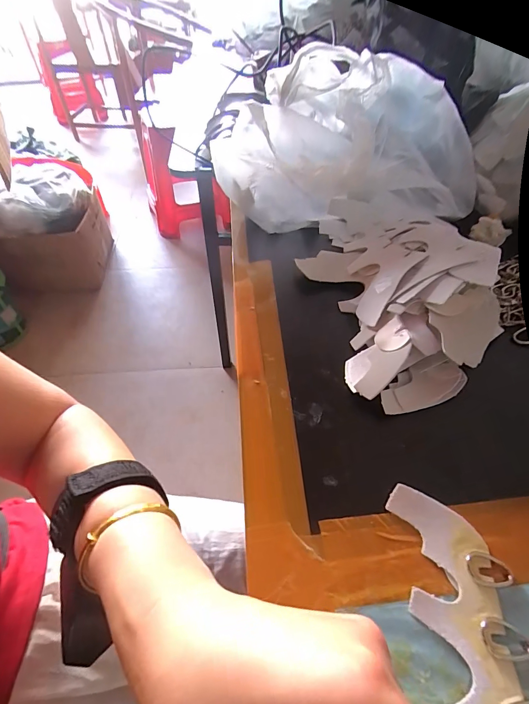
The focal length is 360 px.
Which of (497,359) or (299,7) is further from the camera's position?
(299,7)

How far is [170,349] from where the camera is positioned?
4.280 ft

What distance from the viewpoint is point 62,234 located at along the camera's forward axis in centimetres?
131.3

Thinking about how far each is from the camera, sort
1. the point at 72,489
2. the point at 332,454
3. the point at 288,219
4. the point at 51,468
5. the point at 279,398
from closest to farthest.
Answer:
the point at 72,489 → the point at 51,468 → the point at 332,454 → the point at 279,398 → the point at 288,219

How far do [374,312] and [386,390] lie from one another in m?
0.08

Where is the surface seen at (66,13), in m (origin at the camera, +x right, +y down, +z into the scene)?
(-0.993, -1.696, 1.799)

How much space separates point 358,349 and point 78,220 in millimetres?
1351

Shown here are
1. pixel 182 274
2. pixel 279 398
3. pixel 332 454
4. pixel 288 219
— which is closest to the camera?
pixel 332 454

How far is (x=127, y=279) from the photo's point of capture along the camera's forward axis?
1.60 meters

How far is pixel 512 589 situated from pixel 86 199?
1.62 metres

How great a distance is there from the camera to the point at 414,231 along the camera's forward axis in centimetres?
39.0

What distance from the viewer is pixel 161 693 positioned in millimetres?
123

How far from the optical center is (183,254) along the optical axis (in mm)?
1803

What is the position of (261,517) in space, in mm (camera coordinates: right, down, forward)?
(-2, 117, 254)

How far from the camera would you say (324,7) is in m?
0.81

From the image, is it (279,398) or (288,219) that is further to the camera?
(288,219)

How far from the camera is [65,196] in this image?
1.30 metres

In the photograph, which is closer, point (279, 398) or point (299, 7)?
point (279, 398)

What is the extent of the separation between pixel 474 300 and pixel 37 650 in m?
0.44

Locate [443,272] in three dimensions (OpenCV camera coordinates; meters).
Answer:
(0.163, -0.073, 0.328)

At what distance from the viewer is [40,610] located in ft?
0.92

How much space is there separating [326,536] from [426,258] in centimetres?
26.9

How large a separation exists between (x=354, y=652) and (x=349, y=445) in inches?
7.02
